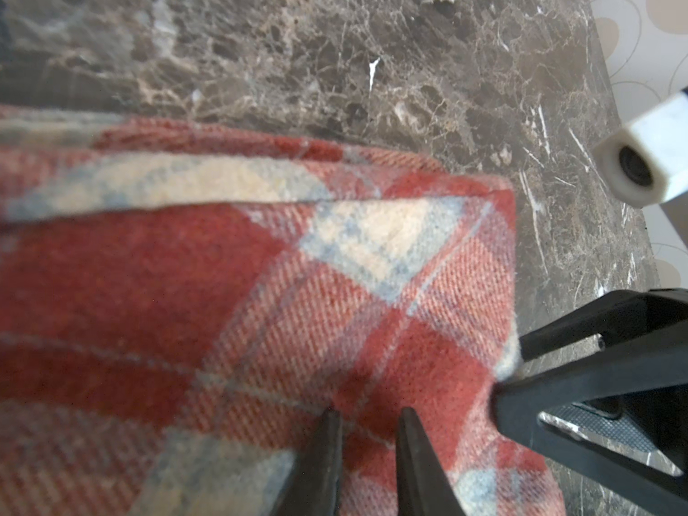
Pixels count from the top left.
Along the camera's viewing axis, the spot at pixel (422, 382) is eleven centimetres out.
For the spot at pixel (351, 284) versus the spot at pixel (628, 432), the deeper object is the spot at pixel (628, 432).
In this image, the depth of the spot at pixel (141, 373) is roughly seven centimetres.
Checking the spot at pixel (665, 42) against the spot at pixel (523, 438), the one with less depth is the spot at pixel (523, 438).
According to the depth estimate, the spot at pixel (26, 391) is seven centimetres from the camera.
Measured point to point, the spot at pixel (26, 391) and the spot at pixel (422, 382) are ten centimetres apart.
